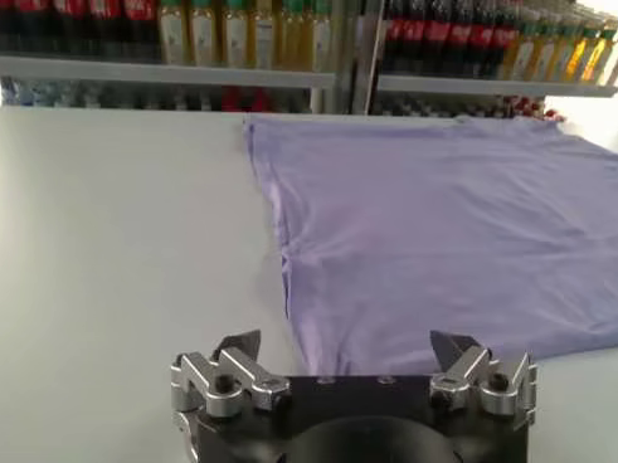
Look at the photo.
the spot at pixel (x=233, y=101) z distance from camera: 117.2 centimeters
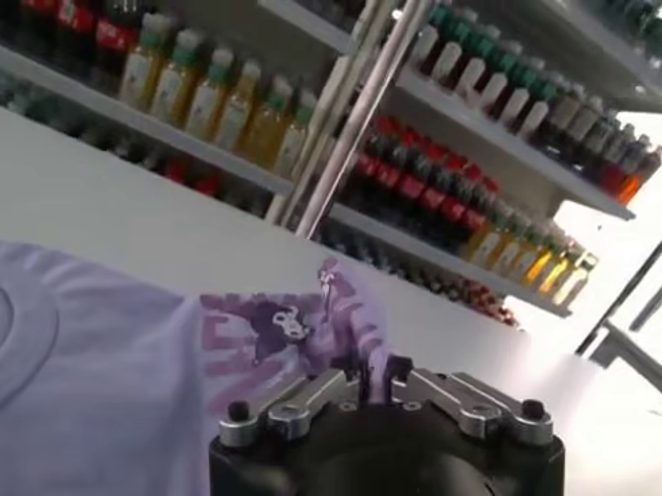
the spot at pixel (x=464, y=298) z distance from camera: 143.2 centimeters
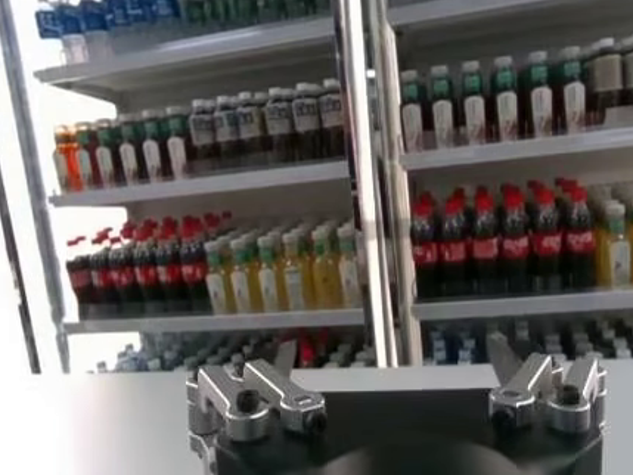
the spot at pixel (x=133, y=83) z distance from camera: 158.6 centimeters
